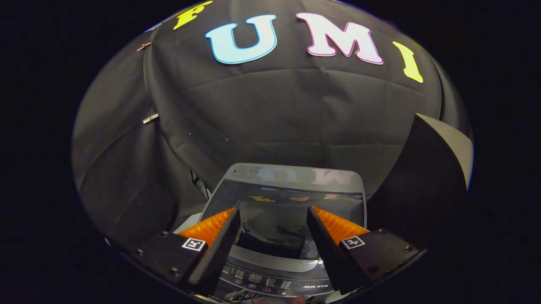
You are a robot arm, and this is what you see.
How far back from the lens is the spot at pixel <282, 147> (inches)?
approximately 25.8 inches
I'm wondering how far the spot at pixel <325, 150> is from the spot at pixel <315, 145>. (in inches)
approximately 2.3 inches
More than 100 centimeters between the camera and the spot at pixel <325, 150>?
no
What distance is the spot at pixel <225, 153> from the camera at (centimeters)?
approximately 73.3 centimeters
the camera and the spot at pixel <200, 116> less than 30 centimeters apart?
no
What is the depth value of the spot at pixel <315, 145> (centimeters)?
approximately 62.2 centimeters
